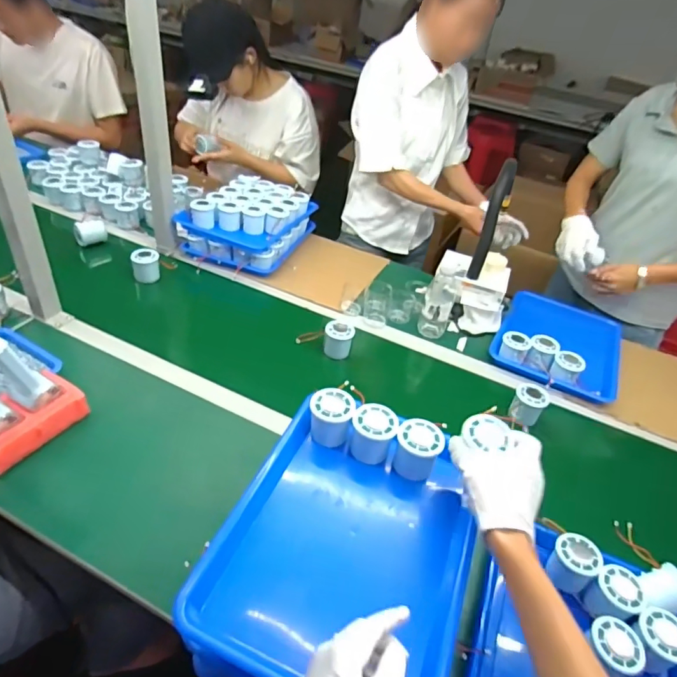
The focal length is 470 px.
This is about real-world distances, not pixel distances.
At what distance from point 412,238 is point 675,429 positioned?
2.663 feet

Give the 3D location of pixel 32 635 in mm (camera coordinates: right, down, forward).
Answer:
(-467, 454, 723)

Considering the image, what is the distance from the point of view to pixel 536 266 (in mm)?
1397

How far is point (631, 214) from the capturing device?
109.5cm

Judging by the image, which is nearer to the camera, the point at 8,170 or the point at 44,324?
the point at 8,170

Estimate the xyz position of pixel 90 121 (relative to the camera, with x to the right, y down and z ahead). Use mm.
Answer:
(-906, -790, 1725)

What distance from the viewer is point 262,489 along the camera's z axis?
550mm

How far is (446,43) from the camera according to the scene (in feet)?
3.67

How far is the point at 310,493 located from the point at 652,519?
3.154 ft

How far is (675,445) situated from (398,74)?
3.272 ft

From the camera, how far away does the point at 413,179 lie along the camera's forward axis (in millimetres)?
1221

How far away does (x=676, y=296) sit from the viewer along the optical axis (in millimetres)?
1097

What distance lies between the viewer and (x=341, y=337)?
0.94 metres

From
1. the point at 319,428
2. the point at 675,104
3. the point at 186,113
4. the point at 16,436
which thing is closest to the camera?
the point at 319,428

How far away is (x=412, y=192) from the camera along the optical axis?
1.23 metres

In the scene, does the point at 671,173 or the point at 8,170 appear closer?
the point at 8,170

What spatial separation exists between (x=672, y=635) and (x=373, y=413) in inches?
16.82

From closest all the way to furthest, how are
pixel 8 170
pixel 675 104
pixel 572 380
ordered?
pixel 8 170, pixel 572 380, pixel 675 104

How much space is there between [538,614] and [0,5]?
76.80 inches

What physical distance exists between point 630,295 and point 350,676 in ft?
3.48

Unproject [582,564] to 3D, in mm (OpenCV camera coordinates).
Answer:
(311, 288, 603)

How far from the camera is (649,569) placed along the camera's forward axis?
2.030ft

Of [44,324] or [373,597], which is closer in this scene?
[373,597]
